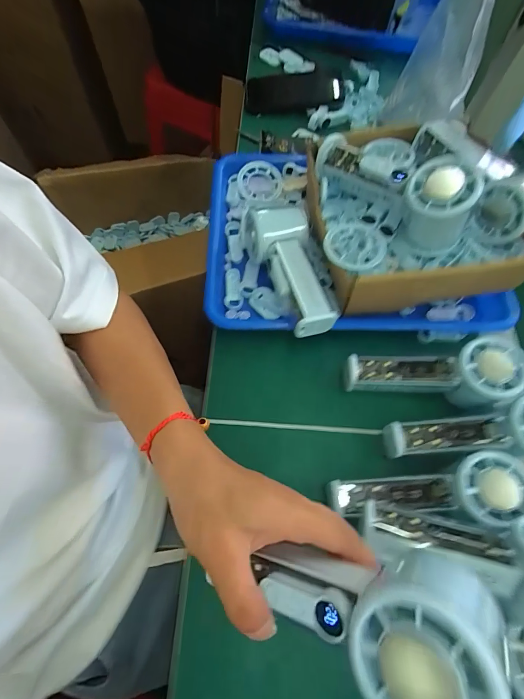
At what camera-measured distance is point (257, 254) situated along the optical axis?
368 mm

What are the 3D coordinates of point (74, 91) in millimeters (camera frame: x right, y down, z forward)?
(-675, -926, 1210)

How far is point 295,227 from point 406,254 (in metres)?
0.118

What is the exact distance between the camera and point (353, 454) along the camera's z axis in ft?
1.096

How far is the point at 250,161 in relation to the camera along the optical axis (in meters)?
0.437

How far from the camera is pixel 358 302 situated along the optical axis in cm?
35.7

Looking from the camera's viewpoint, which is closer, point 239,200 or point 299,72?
point 239,200

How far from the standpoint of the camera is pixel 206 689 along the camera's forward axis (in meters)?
0.261

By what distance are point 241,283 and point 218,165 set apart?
16.4 centimetres

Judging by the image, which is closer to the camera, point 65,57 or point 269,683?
point 269,683

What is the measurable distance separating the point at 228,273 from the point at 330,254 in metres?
0.127

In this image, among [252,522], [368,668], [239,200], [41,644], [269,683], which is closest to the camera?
[368,668]

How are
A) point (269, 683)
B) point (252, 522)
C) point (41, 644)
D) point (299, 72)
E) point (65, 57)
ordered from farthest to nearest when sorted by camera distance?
point (65, 57) → point (299, 72) → point (41, 644) → point (269, 683) → point (252, 522)

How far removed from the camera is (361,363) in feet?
1.074

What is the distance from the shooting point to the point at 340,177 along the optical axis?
0.350 metres

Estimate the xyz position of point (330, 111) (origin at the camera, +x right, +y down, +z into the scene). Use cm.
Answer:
(10.0, -35.1, 49.7)

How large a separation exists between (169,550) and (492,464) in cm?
31.6

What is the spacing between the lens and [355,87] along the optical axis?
21.07 inches

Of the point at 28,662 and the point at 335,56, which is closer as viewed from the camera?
the point at 28,662

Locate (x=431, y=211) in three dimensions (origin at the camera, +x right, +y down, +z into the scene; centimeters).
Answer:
(14.3, -11.6, 28.5)

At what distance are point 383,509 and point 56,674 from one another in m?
0.337

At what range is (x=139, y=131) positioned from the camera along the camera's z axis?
1279 mm

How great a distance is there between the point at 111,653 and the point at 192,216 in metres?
0.878
